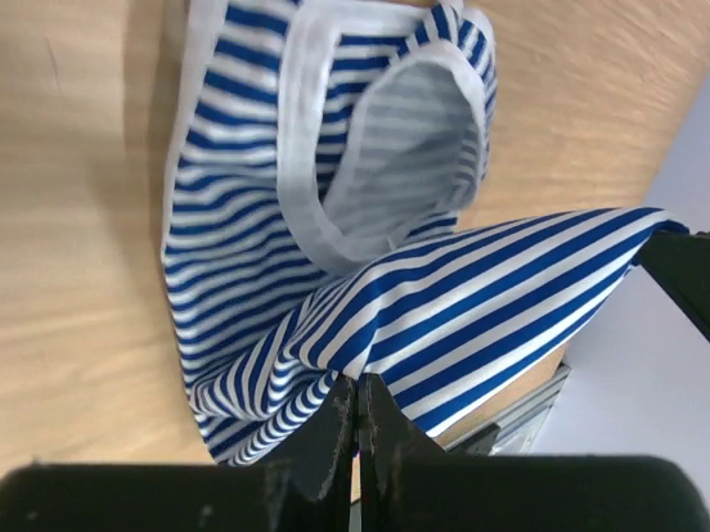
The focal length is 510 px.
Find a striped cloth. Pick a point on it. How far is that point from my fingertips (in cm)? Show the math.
Where the fingertips would meet: pixel (358, 373), depth ≈ 14.9 cm
Striped cloth: pixel (331, 147), depth ≈ 21.6 cm
Ahead = object depth − fingertip depth = 21.6 − 14.9 = 6.7 cm
Right of the fingertips ≈ -1.3 cm
Down from the fingertips ≈ -8.9 cm
Distance = √(ahead² + right² + down²) = √(6.7² + (-1.3)² + (-8.9)²) = 11.2 cm
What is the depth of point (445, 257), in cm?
18.1
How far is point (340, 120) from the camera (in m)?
0.212
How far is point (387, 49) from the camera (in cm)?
20.7
